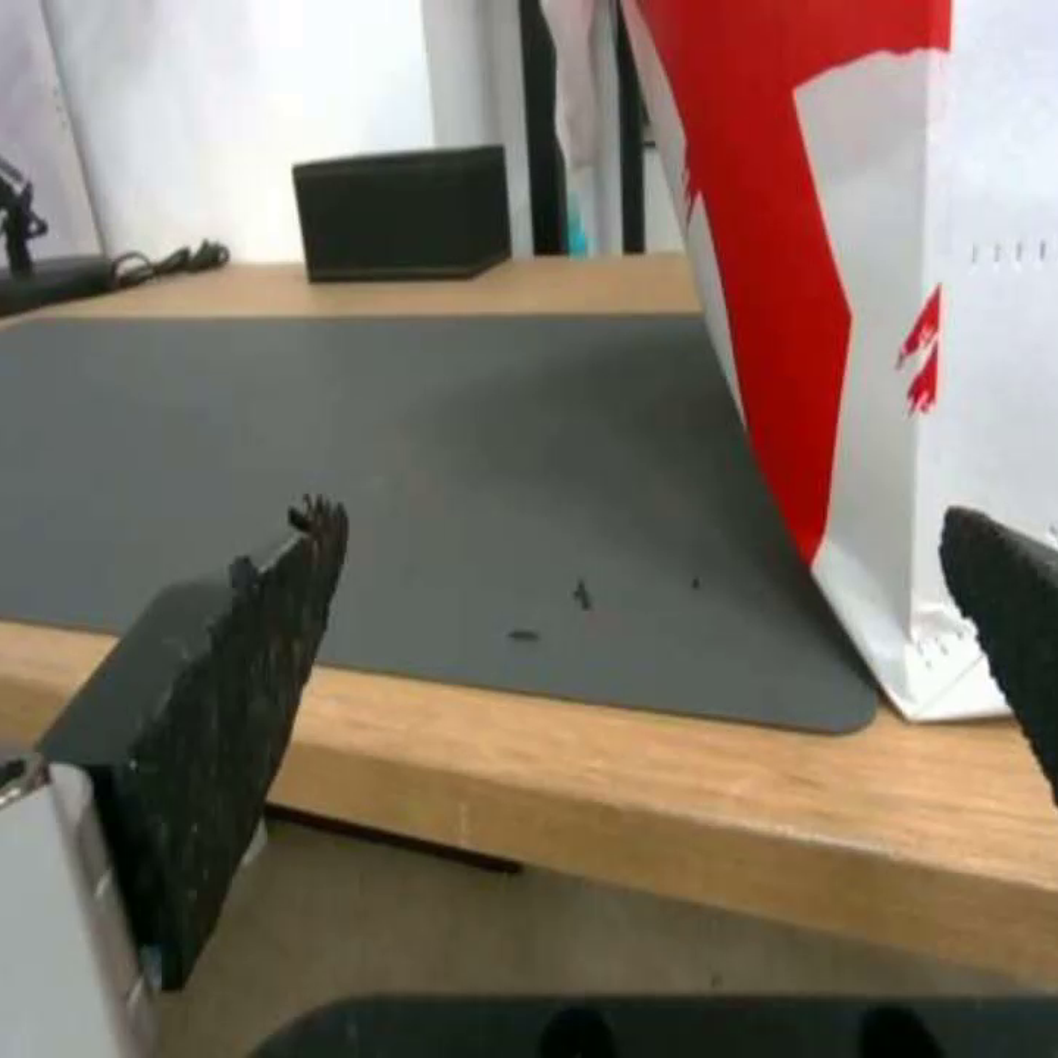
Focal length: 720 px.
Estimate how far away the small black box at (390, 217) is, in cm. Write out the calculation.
True size: about 22.8 cm
Opposite edges: (301, 224), (507, 209)
Size in the image = sqrt((507 - 301)^2 + (224 - 209)^2) = 207 px
Distance from the camera = focal length * true size / size in the image = 720 * 22.8 / 207 = 79.3 cm
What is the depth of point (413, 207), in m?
0.751
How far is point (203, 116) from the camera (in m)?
0.918
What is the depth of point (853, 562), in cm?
23.6
